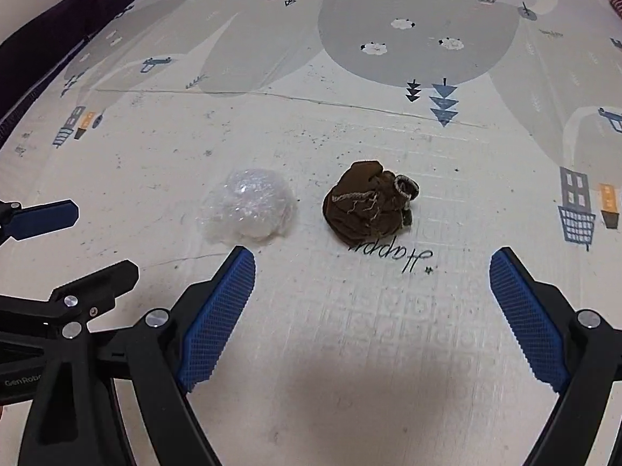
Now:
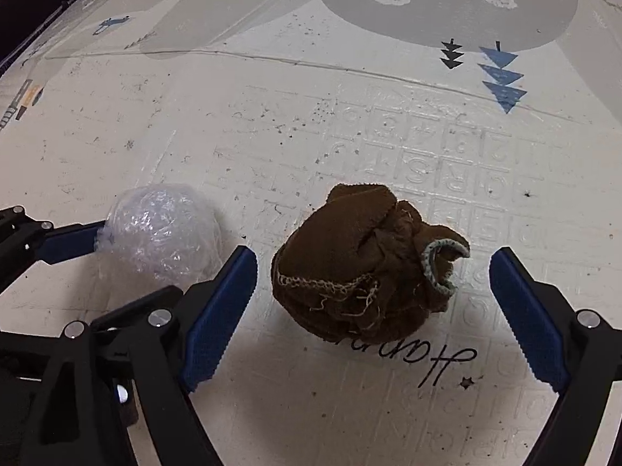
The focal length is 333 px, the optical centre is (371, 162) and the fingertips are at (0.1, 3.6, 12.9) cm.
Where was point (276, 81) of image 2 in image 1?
[309, 114]
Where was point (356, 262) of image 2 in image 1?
[368, 186]
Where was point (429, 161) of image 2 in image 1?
[399, 155]
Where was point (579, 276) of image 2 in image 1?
[491, 213]
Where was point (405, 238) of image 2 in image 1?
[387, 179]
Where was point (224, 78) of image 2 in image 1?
[275, 111]
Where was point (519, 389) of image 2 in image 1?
[461, 274]
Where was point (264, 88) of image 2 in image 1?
[302, 117]
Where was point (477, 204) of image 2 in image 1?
[427, 176]
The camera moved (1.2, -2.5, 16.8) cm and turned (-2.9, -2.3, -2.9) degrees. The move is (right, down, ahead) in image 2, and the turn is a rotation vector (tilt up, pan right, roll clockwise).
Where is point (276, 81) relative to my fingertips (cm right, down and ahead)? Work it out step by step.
Match in image 1: (309, 114)
Lens distortion: small
Without the rotation = (309, 114) rotated by (2.9, 2.3, 2.9) degrees = (325, 94)
Parallax in x = 325 - 276 = 49 px
Pixels from centre = 325 - 371 = -46 px
Depth = (focal length × move right - pixels from centre × move ahead) / parallax = (333 × 1.2 - (-46) × 16.8) / 49 = (399.6 - (-772.8)) / 49 = 1172.4 / 49 = 23.9 cm
Right of the camera ≈ -7.2 cm
Down from the camera ≈ -6.2 cm
Offset = (right, down, depth) - fingertips = (-7.2, -6.2, 23.9) - (0.1, 3.6, 12.9) = (-7.3, -9.8, 11.0) cm
Between the fingers? no
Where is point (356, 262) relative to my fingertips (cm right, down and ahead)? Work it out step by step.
Match in image 1: (368, 186)
Lens distortion: small
Without the rotation = (368, 186) rotated by (2.9, 2.3, 2.9) degrees = (381, 169)
Parallax in y = 169 - 262 = -93 px
Pixels from centre = 169 - 162 = 7 px
Depth = (focal length × move down - pixels from centre × move ahead) / parallax = (333 × (-2.5) - 7 × 16.8) / (-93) = (-832.5 - 117.6) / (-93) = -950.1 / (-93) = 10.2 cm
Right of the camera = (x - centre x) × depth / focal length = (356 - 371) × 10.2 / 333 = -0.5 cm
Down from the camera = (y - centre y) × depth / focal length = (262 - 162) × 10.2 / 333 = 3.1 cm
Offset = (right, down, depth) - fingertips = (-0.5, 3.1, 10.2) - (0.1, 3.6, 12.9) = (-0.6, -0.5, -2.7) cm
Between the fingers? maybe
